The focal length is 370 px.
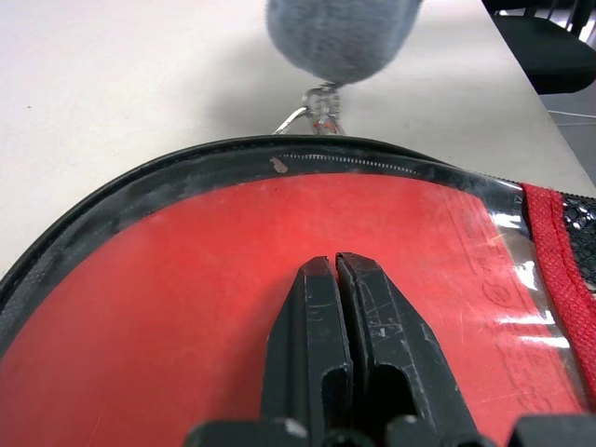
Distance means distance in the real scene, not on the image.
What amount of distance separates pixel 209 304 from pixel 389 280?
52 millimetres

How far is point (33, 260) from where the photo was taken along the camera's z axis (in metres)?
0.102

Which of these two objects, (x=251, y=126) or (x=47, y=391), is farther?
(x=251, y=126)

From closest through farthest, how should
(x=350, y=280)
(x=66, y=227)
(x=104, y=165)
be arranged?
(x=350, y=280)
(x=66, y=227)
(x=104, y=165)

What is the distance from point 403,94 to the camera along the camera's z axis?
0.198m

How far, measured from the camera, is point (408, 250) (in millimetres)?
114

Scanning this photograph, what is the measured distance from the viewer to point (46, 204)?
5.64 inches

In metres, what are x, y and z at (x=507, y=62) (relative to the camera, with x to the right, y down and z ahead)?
(0.130, -0.101, 0.225)

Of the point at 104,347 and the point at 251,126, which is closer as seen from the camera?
the point at 104,347

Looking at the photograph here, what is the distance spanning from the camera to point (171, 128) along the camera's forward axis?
17.7 centimetres

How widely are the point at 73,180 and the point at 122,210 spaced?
0.172ft

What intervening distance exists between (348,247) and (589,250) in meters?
0.077

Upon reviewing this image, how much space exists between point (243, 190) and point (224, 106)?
3.24 inches

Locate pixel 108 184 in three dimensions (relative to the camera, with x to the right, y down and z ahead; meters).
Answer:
(-0.062, -0.013, 0.118)

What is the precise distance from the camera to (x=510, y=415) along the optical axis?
85 millimetres

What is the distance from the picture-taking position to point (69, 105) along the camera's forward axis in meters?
0.188

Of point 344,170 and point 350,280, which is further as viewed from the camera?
point 344,170

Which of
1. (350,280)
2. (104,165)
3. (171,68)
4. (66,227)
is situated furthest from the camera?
(171,68)

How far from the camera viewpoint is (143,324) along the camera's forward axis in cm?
10.0

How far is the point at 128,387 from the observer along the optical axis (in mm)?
90

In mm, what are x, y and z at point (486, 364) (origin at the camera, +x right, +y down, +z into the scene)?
(48, 36, 93)

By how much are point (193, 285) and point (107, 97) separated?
14.2 cm

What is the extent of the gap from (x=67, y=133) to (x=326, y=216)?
0.444 feet
